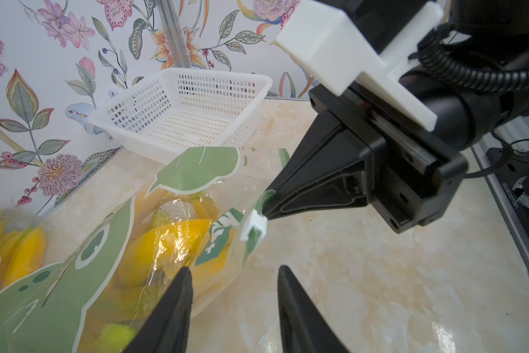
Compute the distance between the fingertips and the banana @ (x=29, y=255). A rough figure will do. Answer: The straight-line distance between the gripper tips and the banana @ (x=29, y=255) is 404 mm.
